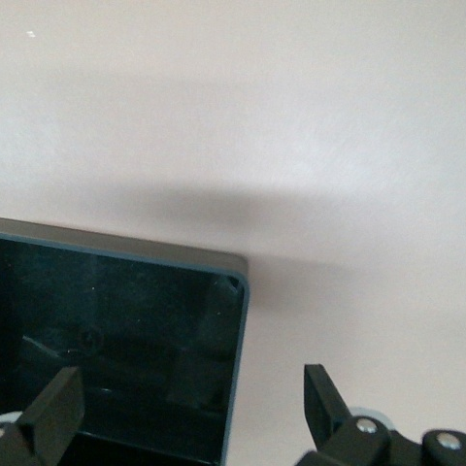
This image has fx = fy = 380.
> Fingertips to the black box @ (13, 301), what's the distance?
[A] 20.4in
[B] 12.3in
[B]
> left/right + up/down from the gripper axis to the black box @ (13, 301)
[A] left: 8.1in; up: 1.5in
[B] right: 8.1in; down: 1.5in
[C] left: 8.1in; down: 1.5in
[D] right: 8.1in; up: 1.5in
[C]
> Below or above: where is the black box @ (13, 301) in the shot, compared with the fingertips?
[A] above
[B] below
[A]
